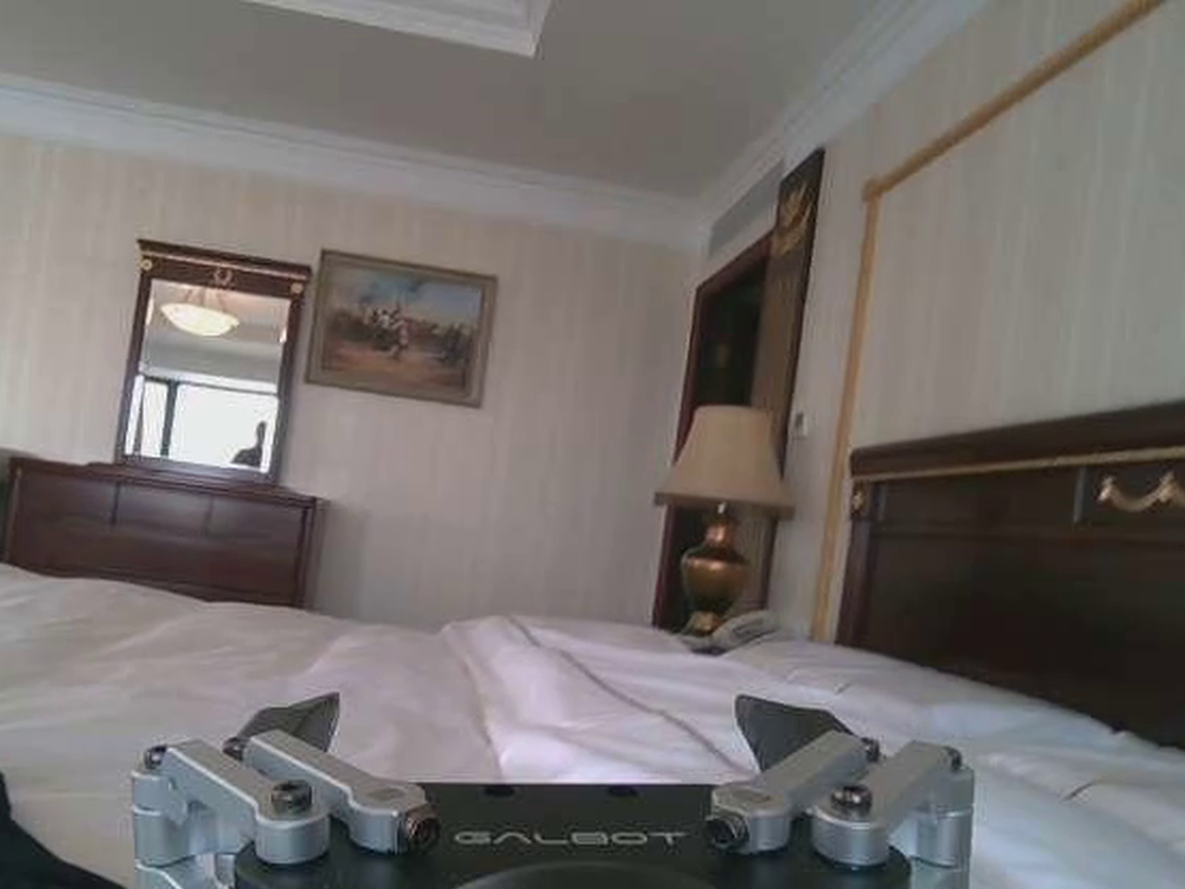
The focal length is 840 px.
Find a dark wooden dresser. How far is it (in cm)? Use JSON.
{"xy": [214, 539], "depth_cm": 319.8}
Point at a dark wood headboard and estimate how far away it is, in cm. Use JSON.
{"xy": [1019, 556], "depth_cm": 157.9}
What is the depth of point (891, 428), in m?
2.134
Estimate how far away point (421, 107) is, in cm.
332.1
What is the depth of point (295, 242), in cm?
368.7
